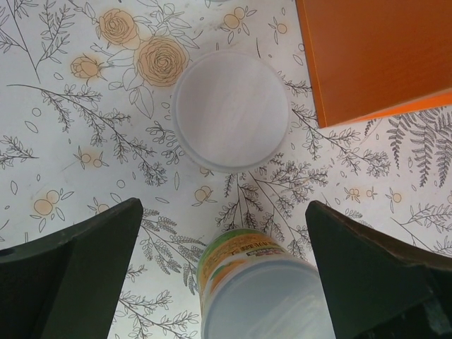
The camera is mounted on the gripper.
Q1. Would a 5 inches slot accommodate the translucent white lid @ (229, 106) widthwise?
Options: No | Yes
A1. Yes

